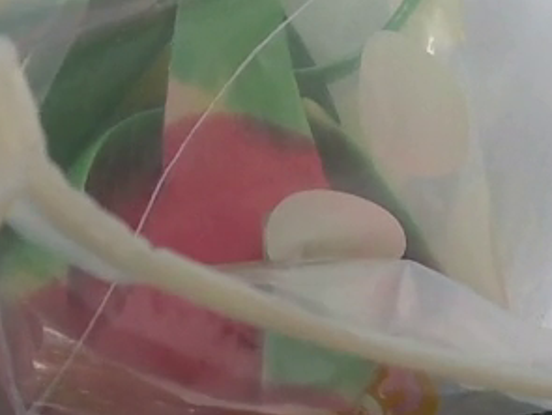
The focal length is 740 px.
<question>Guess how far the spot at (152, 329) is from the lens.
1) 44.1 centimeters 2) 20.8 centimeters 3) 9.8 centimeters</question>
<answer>3</answer>
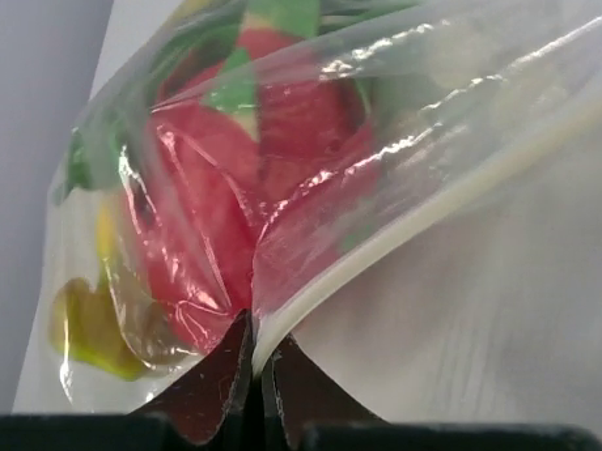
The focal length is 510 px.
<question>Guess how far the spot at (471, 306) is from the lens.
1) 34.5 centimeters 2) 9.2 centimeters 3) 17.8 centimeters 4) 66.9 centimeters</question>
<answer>3</answer>
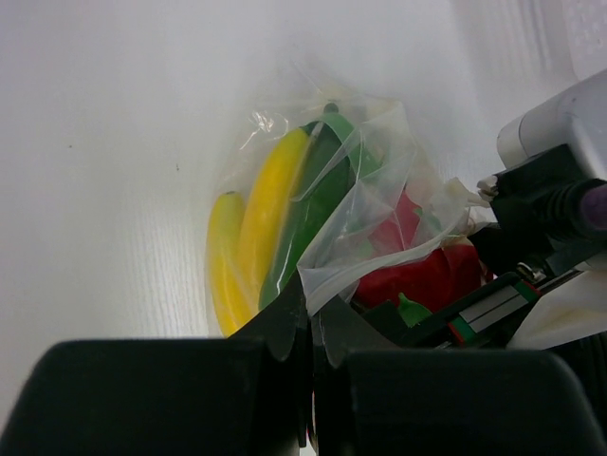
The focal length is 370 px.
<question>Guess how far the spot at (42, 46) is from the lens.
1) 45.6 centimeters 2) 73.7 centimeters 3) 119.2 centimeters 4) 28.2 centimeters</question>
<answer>4</answer>
